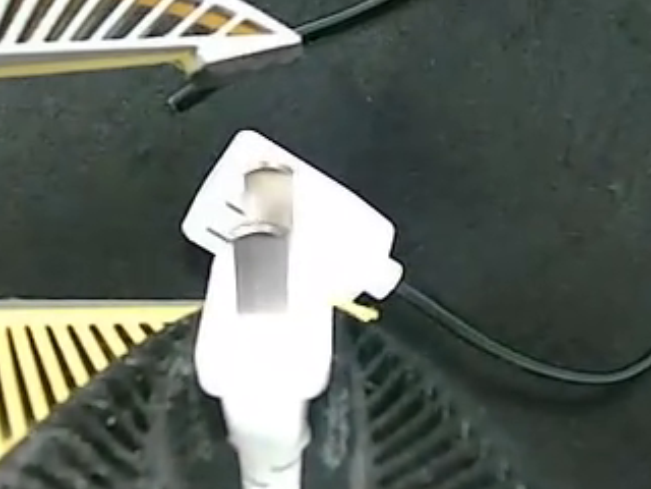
please estimate depth for point x=330, y=186
Report lengths in mm. Leave out the unit.
237
please estimate depth for point x=167, y=35
Report lengths in mm. Leave out the unit.
118
please estimate depth for point x=291, y=400
Report lengths in mm. Leave out the unit.
105
please estimate depth for point x=198, y=298
Report lengths in mm. Leave out the unit.
253
please estimate depth for point x=361, y=416
Report lengths in mm. Leave out the unit.
107
please estimate depth for point x=175, y=27
Report lengths in mm. Leave out the unit.
118
How far from the camera would you say point x=147, y=3 is? Report lengths in mm. Leave out the unit.
118
